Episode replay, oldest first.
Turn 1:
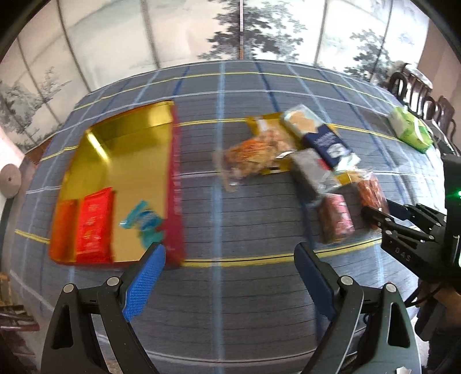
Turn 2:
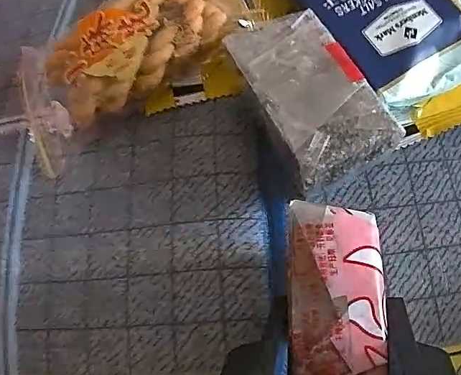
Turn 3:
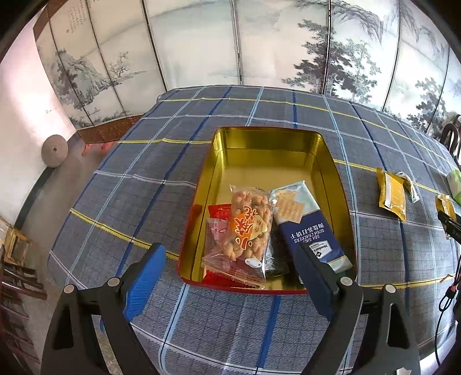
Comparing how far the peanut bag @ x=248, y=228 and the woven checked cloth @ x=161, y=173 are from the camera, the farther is the woven checked cloth.
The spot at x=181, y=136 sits 14.1in from the camera.
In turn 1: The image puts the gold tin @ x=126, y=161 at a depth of 9.5in.
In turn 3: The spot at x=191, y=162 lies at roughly 12.0in from the camera.
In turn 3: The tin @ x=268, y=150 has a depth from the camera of 11.8in.
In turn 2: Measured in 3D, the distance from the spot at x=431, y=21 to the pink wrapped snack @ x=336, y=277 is 4.1in.
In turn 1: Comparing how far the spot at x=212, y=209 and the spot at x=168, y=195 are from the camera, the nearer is the spot at x=168, y=195.
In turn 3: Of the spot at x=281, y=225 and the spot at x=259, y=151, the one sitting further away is the spot at x=259, y=151.
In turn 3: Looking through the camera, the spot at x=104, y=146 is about 60.9in away.
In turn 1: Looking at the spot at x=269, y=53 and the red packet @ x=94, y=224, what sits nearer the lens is the red packet @ x=94, y=224.
